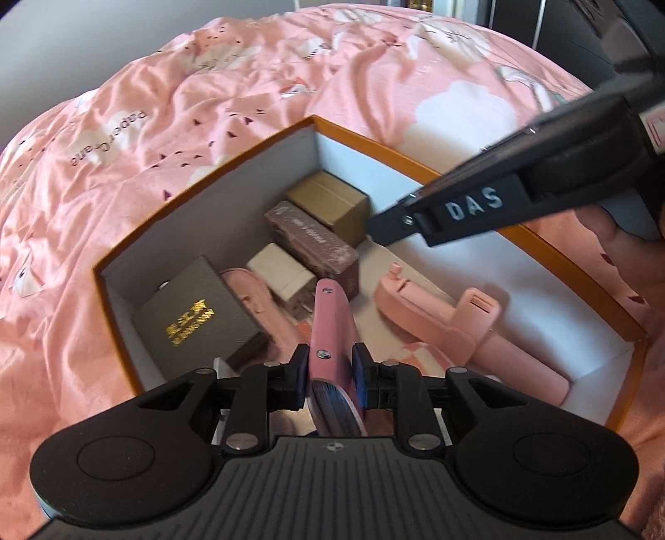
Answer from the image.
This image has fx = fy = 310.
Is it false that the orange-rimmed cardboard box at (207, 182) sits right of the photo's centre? yes
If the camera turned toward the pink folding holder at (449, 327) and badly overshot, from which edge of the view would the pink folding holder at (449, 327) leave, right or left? left
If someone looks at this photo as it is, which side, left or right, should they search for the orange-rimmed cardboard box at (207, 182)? left
